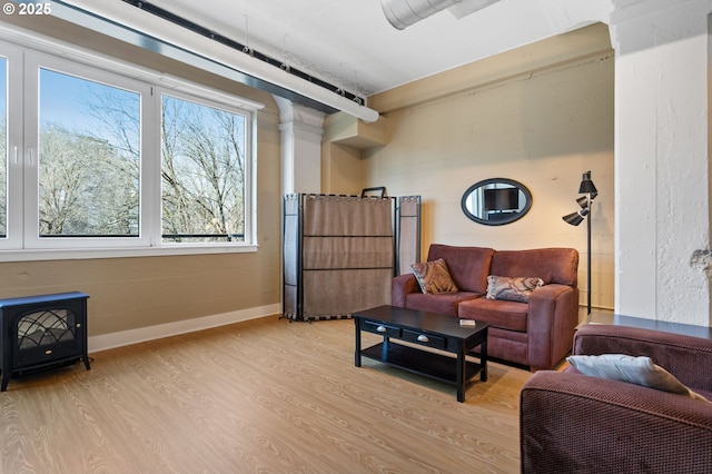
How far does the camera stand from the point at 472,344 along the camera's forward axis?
260 centimetres

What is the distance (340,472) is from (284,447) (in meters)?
0.37

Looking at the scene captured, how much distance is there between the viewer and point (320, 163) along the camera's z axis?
5.30m

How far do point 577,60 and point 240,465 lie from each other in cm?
443

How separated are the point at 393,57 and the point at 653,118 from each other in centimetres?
263

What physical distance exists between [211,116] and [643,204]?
4371 millimetres

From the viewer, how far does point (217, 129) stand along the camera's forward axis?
4.49 meters

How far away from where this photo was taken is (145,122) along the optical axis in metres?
3.80

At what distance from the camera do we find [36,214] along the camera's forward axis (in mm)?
3152

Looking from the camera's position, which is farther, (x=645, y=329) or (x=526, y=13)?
(x=526, y=13)

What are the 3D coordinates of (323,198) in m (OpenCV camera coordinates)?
(-0.43, -0.50, 4.72)

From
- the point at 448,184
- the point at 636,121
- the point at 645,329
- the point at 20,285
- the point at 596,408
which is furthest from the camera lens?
the point at 448,184

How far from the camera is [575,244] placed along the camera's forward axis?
12.1 feet

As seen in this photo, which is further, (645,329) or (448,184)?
(448,184)

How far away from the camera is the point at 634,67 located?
91.7 inches

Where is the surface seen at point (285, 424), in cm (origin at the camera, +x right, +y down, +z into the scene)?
(-42, 113, 217)

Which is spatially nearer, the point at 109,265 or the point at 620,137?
the point at 620,137

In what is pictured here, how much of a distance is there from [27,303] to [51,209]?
96 cm

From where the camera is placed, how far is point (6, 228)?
301 cm

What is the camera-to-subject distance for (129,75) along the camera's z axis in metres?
3.66

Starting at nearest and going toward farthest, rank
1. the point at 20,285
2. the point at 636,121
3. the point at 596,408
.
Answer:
the point at 596,408, the point at 636,121, the point at 20,285

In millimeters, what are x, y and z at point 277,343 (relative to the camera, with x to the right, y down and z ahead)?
(-798, 1081, 3682)

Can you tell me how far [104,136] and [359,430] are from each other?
3588mm
